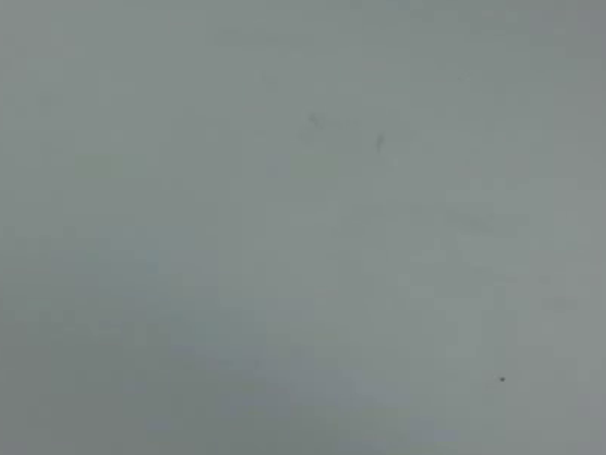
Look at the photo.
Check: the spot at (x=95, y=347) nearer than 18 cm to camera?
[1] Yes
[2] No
2
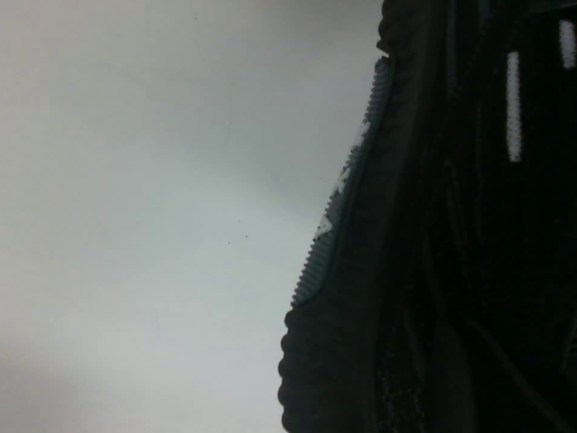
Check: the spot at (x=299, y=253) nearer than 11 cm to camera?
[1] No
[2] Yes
1
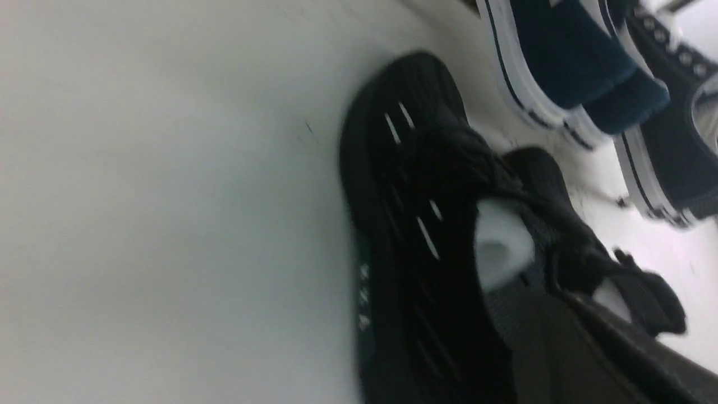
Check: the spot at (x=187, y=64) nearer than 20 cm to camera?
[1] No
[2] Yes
1
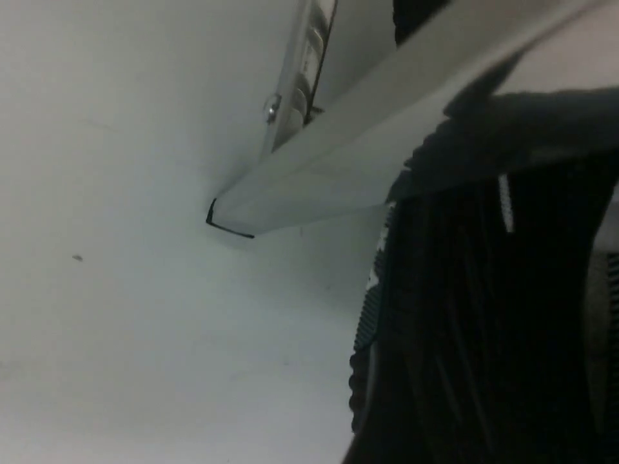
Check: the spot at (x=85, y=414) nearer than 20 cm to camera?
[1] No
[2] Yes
1
